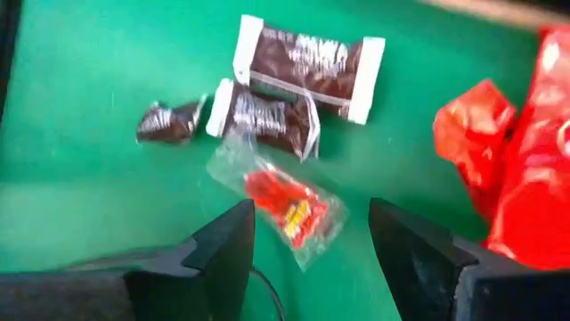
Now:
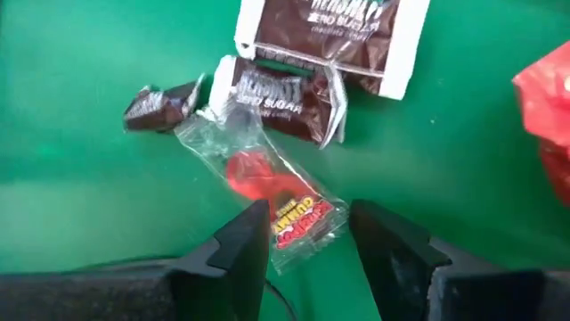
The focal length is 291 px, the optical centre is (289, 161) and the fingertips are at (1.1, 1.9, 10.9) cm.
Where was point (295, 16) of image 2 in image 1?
[282, 53]
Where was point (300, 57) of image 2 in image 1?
[285, 86]
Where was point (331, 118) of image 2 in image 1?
[309, 137]
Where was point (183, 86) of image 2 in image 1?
[188, 104]
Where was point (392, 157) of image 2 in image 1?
[358, 169]
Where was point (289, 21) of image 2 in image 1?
[277, 56]
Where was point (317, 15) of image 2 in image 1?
[299, 54]
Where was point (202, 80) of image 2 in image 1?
[204, 100]
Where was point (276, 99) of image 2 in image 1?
[266, 120]
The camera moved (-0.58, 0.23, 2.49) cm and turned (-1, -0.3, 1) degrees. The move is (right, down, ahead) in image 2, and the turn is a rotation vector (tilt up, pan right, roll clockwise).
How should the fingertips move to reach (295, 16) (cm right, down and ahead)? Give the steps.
Same point in image 1: (282, 53)
Lens distortion: small
With the camera's turn undone = (282, 53) rotated by (1, 0.3, -1) degrees = (282, 47)
Parallax in y = 47 - 16 = 31 px
Pixels from centre = 47 - 161 = -114 px
Depth = (focal length × move down - pixels from centre × move ahead) / parallax = (291 × 0.23 - (-114) × 2.49) / 31 = (66.93 - (-283.86)) / 31 = 350.79 / 31 = 11.3 cm
Right of the camera = (x - centre x) × depth / focal length = (295 - 289) × 11.3 / 291 = 0.2 cm
Down from the camera = (y - centre y) × depth / focal length = (16 - 161) × 11.3 / 291 = -5.6 cm
From the fingertips = (right, down, depth) - fingertips = (0.2, -5.6, 11.3) - (1.1, 1.9, 10.9) = (-0.9, -7.5, 0.4) cm
Between the fingers? no
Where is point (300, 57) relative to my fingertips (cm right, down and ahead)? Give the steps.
Same point in image 1: (285, 86)
Lens distortion: small
With the camera's turn undone = (285, 86) rotated by (1, 0.3, -1) degrees = (285, 81)
Parallax in y = 81 - 57 = 24 px
Pixels from centre = 81 - 161 = -80 px
Depth = (focal length × move down - pixels from centre × move ahead) / parallax = (291 × 0.23 - (-80) × 2.49) / 24 = (66.93 - (-199.2)) / 24 = 266.13 / 24 = 11.1 cm
Right of the camera = (x - centre x) × depth / focal length = (300 - 289) × 11.1 / 291 = 0.4 cm
Down from the camera = (y - centre y) × depth / focal length = (57 - 161) × 11.1 / 291 = -4.0 cm
From the fingertips = (right, down, depth) - fingertips = (0.4, -4.0, 11.1) - (1.1, 1.9, 10.9) = (-0.7, -5.9, 0.2) cm
Between the fingers? no
